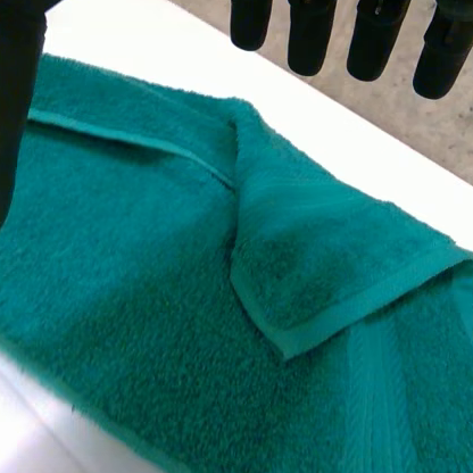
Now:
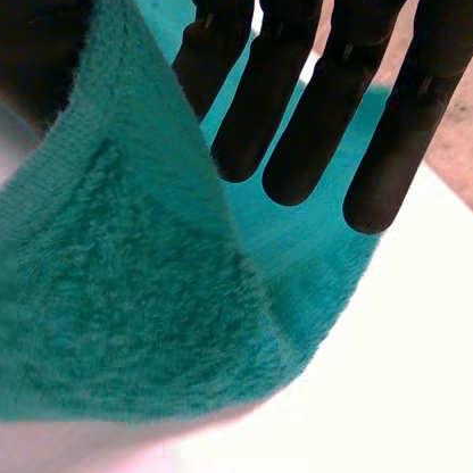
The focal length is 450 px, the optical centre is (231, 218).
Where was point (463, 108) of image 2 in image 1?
out of view
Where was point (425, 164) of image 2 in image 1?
[454, 174]
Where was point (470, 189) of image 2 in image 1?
out of view
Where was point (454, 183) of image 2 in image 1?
out of view
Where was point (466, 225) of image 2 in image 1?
out of view
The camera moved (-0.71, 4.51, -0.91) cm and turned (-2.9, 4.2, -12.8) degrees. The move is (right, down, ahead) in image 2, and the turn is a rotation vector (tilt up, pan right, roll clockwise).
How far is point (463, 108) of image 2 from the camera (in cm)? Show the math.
In image 1: out of view, so can't triangulate
Depth by eye ≈ 54.7 cm
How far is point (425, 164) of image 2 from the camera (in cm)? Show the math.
In image 1: (454, 174)
Lens distortion: small
Corrected for the turn = (454, 174) rotated by (2.9, -4.2, 12.8) degrees = (422, 198)
Disparity in y = 198 − 164 = 34 px
Pixels from centre = 198 − 218 = -20 px
Depth = (focal length × move down − pixels from centre × move ahead) ÷ disparity = (450 × 4.51 − (-20) × (-0.91)) ÷ 34 = (2029.5 − 18.2) ÷ 34 = 2011.3 ÷ 34 = 59.2 cm
